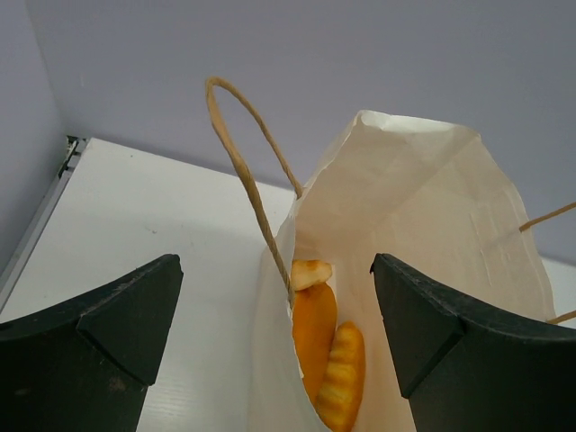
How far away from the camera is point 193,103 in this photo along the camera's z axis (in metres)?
0.47

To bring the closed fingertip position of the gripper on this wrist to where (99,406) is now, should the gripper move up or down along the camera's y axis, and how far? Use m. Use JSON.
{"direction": "down", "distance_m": 0.030}

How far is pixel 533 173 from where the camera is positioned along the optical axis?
53.5cm

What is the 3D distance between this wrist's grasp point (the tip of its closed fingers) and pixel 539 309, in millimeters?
216

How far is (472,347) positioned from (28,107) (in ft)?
1.72

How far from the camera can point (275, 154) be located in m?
0.55

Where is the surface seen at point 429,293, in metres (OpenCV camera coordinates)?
(0.039, 0.020, 0.097)

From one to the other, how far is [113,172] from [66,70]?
5.57 inches

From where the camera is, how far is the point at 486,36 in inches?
14.30

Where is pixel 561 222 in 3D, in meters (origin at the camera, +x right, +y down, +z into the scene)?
(0.499, 0.003, 0.642)

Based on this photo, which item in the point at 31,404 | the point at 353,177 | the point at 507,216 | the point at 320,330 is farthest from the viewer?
the point at 320,330

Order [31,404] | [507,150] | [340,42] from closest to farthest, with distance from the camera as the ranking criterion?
[31,404]
[340,42]
[507,150]

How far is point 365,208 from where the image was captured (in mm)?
397

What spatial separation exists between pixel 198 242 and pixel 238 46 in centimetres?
26.2

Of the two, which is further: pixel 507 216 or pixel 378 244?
pixel 378 244

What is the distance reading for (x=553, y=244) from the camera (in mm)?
710

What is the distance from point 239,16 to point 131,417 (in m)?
0.38

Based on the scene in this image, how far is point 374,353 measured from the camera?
0.41m

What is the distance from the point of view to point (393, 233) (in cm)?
40.5

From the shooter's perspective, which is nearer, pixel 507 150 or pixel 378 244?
pixel 378 244

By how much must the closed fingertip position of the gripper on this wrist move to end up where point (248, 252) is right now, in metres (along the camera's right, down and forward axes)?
(-0.056, 0.030, 0.373)

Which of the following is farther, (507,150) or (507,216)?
(507,150)

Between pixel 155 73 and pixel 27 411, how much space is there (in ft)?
1.46

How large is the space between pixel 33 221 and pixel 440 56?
1.785 feet

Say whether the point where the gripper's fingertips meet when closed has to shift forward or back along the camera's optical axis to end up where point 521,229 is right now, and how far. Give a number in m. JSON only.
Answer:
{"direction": "forward", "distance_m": 0.127}

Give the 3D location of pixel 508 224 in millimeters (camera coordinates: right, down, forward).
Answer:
(179, 3, 286)

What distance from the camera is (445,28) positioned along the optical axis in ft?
1.18
